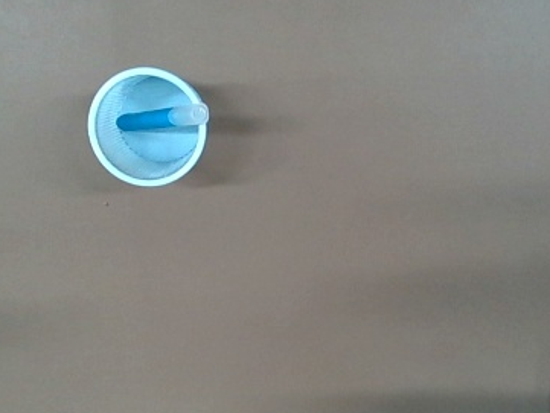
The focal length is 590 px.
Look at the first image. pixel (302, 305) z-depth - 58.5 centimetres.
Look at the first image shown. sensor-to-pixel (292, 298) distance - 58.2 centimetres.
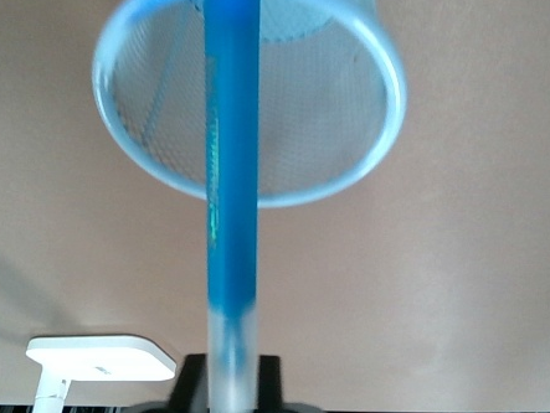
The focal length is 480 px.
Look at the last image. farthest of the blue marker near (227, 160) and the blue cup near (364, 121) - The blue cup.
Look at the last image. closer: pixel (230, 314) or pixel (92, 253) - Pixel (230, 314).
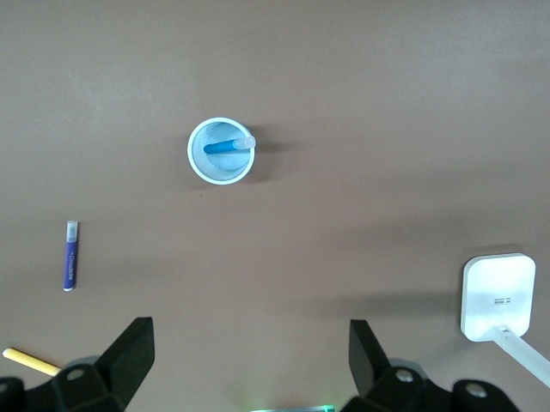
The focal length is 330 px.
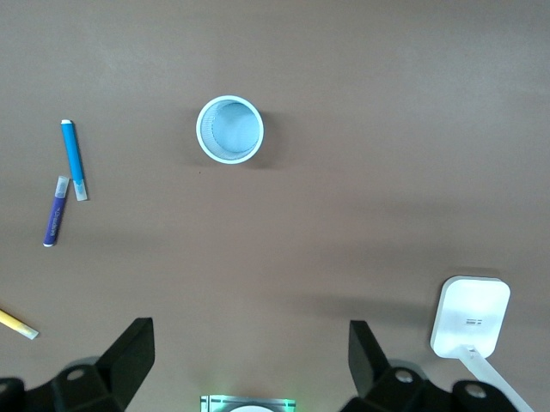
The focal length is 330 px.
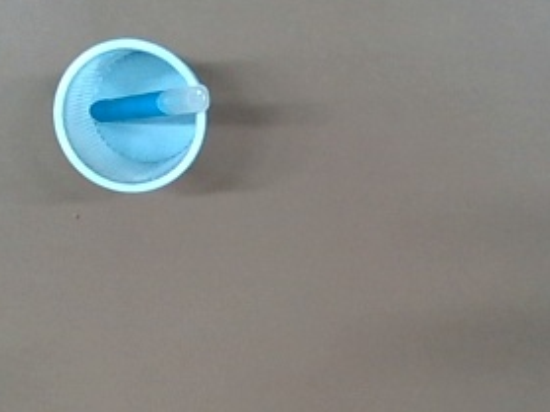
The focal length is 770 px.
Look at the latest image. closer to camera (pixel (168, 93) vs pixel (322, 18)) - Pixel (168, 93).
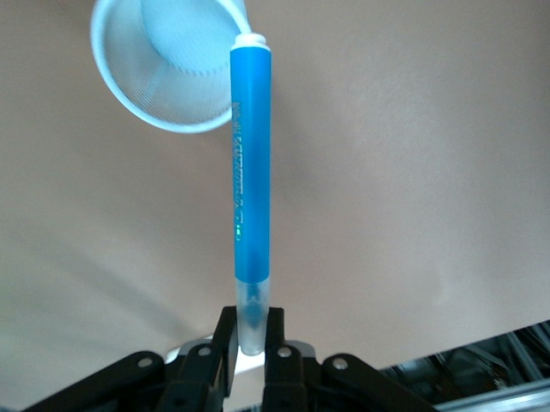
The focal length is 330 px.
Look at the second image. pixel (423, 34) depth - 22.3 centimetres.
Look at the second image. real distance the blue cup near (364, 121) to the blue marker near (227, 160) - 6.0 centimetres.
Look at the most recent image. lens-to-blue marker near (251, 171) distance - 12.1 centimetres.
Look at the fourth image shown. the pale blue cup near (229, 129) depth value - 53.3 centimetres.
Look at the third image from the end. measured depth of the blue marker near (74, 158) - 53.9 centimetres.
